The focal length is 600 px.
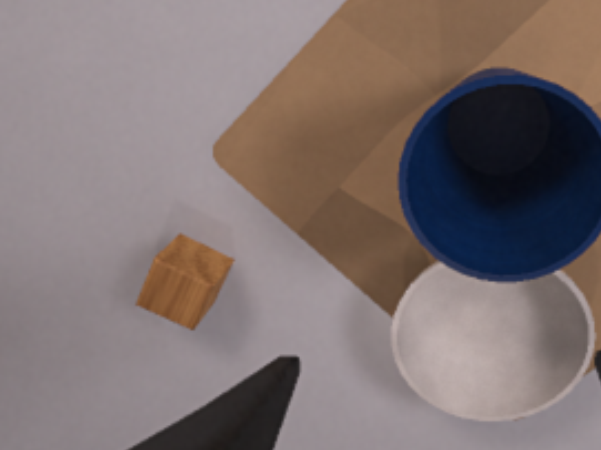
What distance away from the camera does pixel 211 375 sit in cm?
38.7

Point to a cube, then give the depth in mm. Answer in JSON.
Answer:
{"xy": [185, 282], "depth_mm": 324}

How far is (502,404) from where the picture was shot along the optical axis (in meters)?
0.314

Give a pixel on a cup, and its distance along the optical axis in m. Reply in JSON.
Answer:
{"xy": [508, 176], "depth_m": 0.280}

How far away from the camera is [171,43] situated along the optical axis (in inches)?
12.13

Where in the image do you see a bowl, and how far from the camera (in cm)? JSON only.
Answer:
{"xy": [491, 342], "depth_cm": 32.3}

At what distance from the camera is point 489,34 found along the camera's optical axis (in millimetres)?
263

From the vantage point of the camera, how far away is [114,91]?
1.071 feet

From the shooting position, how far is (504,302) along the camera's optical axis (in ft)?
1.021

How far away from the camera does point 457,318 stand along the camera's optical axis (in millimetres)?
322

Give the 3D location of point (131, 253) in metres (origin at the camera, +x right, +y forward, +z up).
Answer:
(-0.087, 0.364, -0.016)

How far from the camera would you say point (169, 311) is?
0.334 meters
